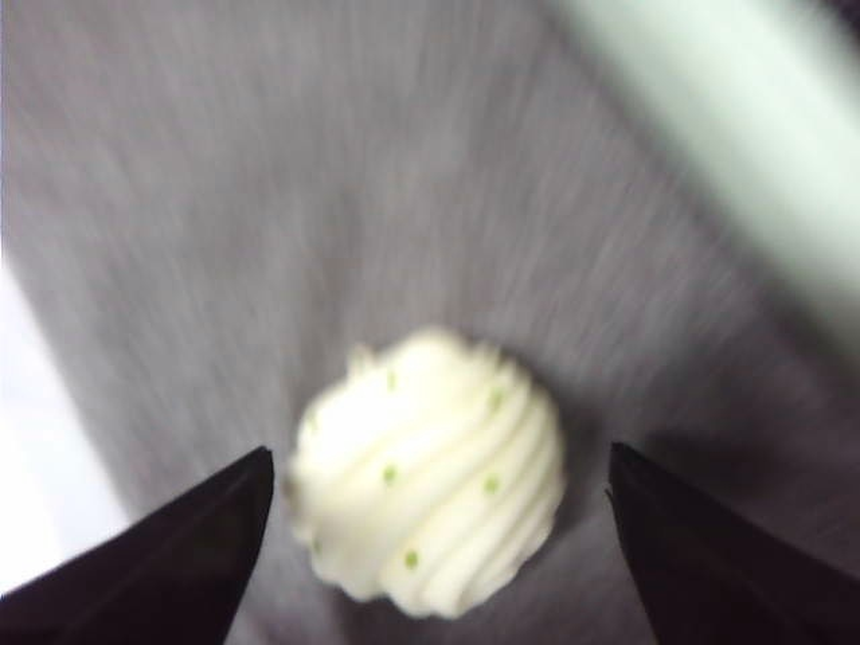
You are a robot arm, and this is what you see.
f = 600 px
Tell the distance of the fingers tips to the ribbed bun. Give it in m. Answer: Approx. 0.010 m.
